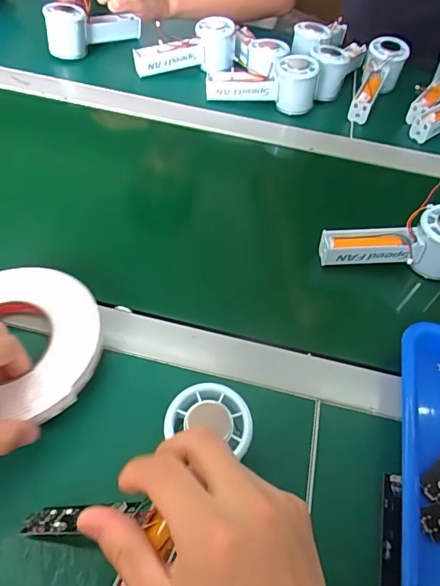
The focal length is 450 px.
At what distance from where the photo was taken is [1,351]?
12.21 inches

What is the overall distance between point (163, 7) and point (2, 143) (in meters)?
0.582

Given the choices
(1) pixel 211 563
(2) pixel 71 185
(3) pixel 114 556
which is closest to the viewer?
(1) pixel 211 563

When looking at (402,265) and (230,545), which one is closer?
(230,545)

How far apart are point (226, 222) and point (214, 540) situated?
3.669 feet

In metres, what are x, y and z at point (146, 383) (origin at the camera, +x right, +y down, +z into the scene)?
(-0.067, 0.083, 0.411)

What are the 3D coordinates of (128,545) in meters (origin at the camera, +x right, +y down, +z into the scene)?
(-0.044, 0.121, 0.217)

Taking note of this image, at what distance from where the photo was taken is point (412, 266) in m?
0.478

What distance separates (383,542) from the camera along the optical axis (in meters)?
0.314

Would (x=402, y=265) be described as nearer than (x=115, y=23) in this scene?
Yes

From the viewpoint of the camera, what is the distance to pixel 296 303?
0.536m

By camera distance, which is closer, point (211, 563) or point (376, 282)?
point (211, 563)

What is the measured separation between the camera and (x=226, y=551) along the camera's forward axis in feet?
0.618

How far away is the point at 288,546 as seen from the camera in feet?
0.673

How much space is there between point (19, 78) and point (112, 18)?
0.179m

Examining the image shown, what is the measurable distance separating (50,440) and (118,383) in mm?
72

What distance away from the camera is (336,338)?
54.5cm

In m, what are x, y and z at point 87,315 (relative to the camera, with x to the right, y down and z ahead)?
(-0.124, 0.021, 0.424)

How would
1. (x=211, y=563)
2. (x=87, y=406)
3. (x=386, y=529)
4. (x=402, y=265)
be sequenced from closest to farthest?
(x=211, y=563) → (x=386, y=529) → (x=87, y=406) → (x=402, y=265)

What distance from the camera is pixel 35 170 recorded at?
115.0cm

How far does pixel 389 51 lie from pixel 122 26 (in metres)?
0.414

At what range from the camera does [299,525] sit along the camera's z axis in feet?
0.720

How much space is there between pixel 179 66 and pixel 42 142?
20.75 inches
